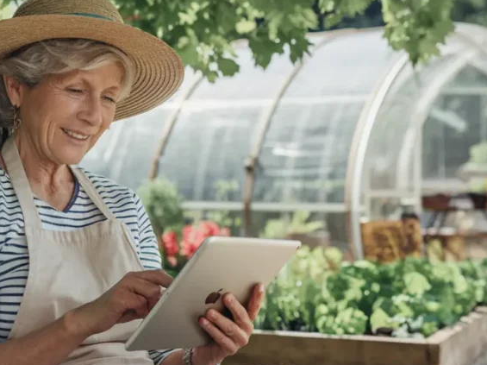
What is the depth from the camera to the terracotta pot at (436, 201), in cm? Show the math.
Opposite edges: (421, 200), (450, 200)
Actual span across the view: about 32.6 cm
Span in pixels = 450 - 421 = 29 px
Focal length: about 940 px
Distance = focal length * actual span / span in pixels = 940 * 32.6 / 29 = 1056.7 cm
